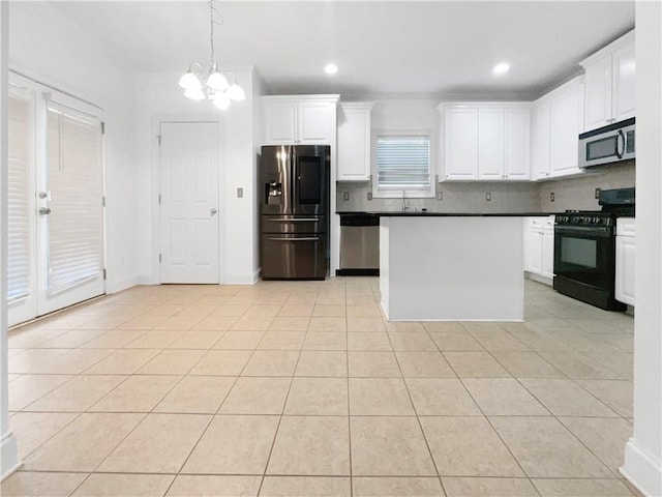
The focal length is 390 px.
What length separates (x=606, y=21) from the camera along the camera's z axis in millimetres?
3590

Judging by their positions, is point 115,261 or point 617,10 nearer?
point 617,10

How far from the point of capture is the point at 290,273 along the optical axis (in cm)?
507

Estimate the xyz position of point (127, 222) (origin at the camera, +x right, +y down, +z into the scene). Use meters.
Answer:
(-2.41, -0.31, 4.58)

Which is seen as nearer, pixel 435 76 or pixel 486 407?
pixel 486 407

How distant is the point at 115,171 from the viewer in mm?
4309

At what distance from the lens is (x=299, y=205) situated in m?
5.03

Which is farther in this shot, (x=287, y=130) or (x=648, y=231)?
(x=287, y=130)

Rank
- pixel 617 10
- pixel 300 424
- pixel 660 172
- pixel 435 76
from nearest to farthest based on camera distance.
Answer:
pixel 660 172
pixel 300 424
pixel 617 10
pixel 435 76

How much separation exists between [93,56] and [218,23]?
1.39m

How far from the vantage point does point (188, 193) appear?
15.8ft

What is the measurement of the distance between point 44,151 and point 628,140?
518 cm

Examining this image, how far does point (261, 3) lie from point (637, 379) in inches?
141

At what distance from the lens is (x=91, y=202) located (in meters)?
3.91

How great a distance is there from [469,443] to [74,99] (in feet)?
13.7

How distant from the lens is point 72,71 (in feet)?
11.8

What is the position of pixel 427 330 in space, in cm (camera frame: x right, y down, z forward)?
(71, 60, 282)

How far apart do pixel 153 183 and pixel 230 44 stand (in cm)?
192

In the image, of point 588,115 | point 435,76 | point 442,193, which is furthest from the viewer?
point 442,193

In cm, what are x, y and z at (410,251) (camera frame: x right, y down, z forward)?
(62, 2, 304)

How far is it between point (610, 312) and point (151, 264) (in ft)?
16.3

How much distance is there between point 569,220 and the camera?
405 centimetres

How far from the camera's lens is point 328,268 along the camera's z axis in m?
5.43
